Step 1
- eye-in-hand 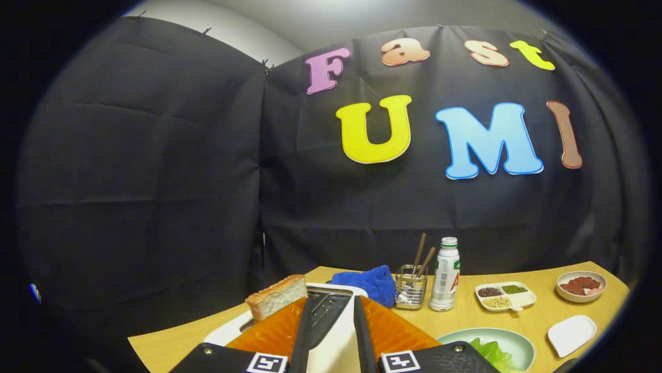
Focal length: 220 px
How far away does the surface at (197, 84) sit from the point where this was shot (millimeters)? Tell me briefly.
Roughly 772 mm from the viewpoint.
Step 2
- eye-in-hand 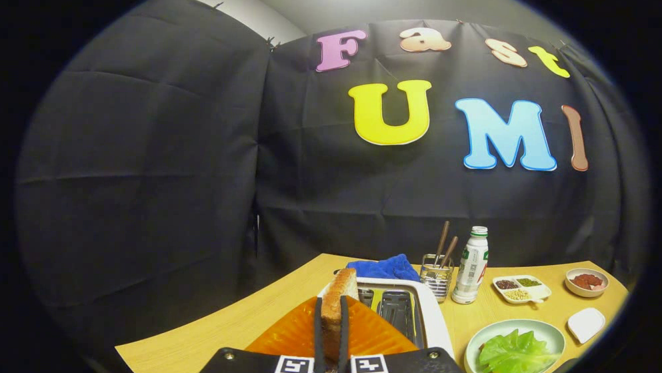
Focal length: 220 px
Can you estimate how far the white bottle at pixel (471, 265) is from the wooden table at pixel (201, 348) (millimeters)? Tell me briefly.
Straight line: 541 mm.
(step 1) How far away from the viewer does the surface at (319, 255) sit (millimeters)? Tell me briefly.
Its depth is about 881 mm.
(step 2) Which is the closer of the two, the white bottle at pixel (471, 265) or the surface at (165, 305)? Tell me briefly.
The white bottle at pixel (471, 265) is closer.
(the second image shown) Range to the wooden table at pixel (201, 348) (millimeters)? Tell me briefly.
195 mm from the camera.
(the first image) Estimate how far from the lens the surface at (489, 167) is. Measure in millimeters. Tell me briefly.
Depth: 589 mm.
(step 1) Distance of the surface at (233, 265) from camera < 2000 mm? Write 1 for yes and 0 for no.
1
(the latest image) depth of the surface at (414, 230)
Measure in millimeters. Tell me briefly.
Maybe 680 mm.
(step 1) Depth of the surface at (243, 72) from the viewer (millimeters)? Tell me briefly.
Roughly 1016 mm from the viewpoint.
